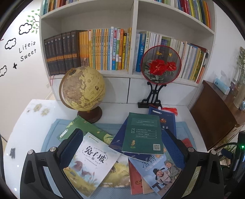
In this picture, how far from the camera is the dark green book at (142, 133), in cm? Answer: approx. 38.7 cm
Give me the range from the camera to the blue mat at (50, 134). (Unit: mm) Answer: approx. 351 mm
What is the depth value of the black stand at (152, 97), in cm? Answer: approx. 52.6 cm
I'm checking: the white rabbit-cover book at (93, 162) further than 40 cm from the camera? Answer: no
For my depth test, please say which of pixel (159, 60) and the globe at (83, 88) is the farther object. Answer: pixel (159, 60)
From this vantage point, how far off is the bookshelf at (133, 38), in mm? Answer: approx. 336 mm
